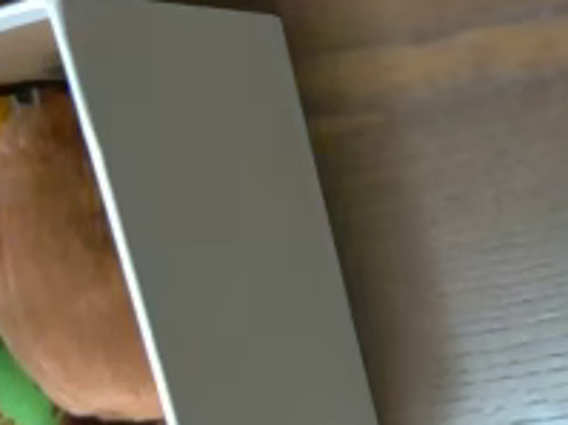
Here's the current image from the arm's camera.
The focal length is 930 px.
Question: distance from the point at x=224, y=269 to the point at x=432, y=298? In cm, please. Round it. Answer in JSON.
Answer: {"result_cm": 8}

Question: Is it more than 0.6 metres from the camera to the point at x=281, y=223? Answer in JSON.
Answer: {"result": false}

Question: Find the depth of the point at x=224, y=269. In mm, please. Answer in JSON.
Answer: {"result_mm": 273}

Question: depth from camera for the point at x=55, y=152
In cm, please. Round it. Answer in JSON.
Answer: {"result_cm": 28}

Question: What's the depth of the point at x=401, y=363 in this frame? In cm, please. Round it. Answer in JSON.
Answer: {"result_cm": 32}

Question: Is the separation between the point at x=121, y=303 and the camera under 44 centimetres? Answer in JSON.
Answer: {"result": true}

